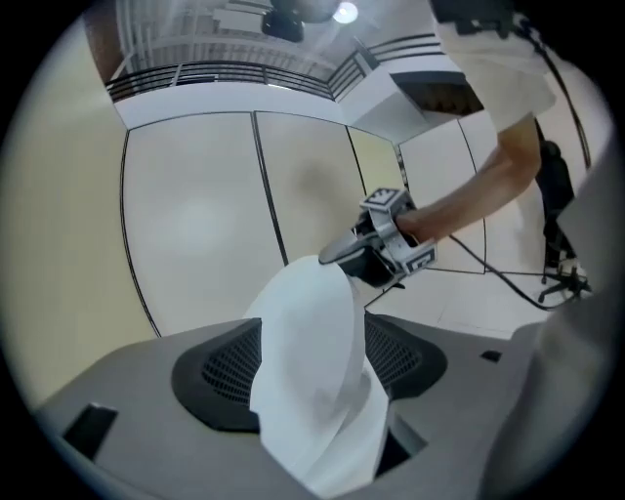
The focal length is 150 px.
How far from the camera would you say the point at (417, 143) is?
57 inches
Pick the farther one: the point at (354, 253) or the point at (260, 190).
the point at (260, 190)
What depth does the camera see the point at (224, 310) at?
29 inches
